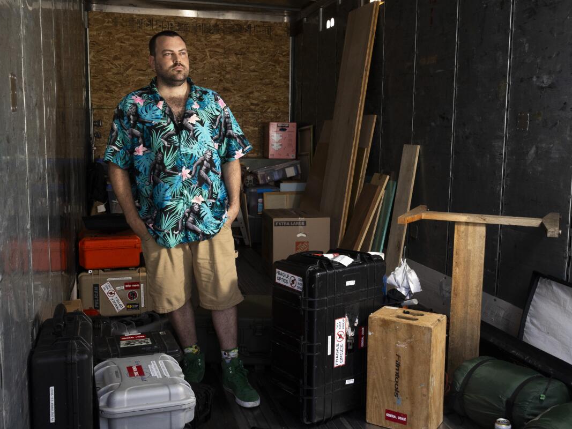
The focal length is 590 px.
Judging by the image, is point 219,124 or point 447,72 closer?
point 219,124

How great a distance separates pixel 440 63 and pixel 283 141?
3.74 m

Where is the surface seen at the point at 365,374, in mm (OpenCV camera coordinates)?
(399, 797, 2929)

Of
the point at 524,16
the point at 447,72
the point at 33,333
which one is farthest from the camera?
the point at 447,72

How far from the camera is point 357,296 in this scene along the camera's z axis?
2866mm

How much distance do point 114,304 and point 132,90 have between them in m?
4.26

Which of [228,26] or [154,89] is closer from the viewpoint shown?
[154,89]

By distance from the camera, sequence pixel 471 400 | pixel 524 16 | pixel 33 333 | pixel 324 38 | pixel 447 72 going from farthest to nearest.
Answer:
pixel 324 38
pixel 447 72
pixel 524 16
pixel 471 400
pixel 33 333

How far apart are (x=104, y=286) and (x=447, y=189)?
2511 millimetres

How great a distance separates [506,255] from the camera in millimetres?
3579

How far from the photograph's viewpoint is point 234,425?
9.09ft

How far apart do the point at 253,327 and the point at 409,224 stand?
1956 mm

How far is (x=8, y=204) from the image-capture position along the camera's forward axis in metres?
1.67

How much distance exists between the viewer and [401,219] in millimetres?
3190

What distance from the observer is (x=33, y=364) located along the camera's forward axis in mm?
1903

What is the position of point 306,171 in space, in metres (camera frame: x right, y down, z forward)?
(0.26, -0.55, 7.41)

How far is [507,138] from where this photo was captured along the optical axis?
3563mm

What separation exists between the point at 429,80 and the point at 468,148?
2.51 feet

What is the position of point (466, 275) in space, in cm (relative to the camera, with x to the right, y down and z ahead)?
(95, 32, 310)

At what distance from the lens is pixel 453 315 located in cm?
314

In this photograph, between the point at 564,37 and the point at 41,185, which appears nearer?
the point at 41,185

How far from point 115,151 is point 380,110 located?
299 cm

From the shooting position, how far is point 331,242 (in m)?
5.67
